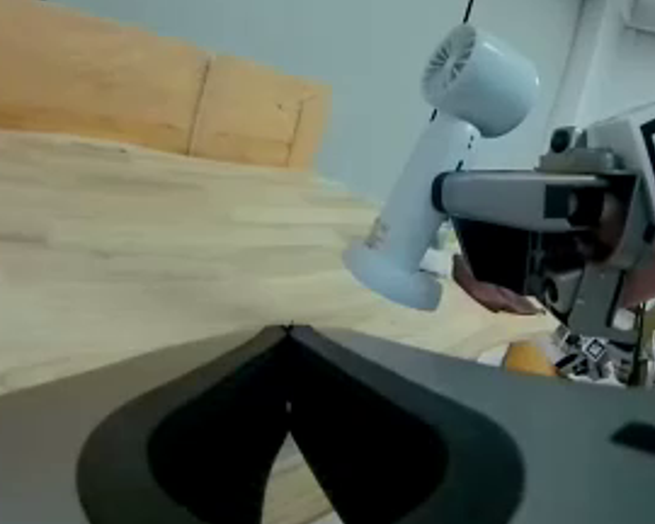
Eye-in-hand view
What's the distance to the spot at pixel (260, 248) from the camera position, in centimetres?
Looks like 54.6 centimetres.
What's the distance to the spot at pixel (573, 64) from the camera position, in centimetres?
Looks like 257.8 centimetres.
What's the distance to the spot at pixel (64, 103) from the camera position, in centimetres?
Looks like 59.1 centimetres.
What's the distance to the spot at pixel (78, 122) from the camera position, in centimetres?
Looks like 63.3 centimetres.
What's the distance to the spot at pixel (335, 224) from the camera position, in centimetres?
Looks like 75.4 centimetres.
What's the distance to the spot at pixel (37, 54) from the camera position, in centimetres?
Looks like 50.2 centimetres.
